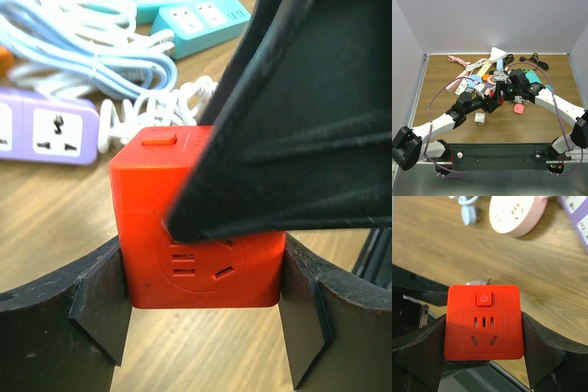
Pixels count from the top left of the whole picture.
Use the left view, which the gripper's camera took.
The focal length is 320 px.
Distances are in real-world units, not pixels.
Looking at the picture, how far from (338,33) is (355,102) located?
0.055 ft

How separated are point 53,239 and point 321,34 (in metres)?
0.257

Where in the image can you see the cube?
[201,245]

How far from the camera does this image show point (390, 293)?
0.073 metres

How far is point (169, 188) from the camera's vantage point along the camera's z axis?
10.2cm

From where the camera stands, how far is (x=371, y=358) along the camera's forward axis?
54 mm

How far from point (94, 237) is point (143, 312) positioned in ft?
0.253

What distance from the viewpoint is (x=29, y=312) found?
0.214ft

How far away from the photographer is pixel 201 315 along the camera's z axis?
292mm

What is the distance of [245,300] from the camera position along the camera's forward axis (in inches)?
4.76

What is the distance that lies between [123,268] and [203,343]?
0.194 meters

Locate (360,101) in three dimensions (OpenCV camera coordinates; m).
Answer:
(0.040, -0.023, 0.076)

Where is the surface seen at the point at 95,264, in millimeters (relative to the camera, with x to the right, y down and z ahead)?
(-31, 21, 103)

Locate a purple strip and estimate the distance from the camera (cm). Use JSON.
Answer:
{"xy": [29, 130], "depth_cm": 25.7}

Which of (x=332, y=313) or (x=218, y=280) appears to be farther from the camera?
(x=218, y=280)

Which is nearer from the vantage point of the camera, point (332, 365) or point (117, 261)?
point (332, 365)

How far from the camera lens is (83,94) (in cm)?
30.7

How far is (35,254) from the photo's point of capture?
10.22 inches

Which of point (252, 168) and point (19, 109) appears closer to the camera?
point (252, 168)
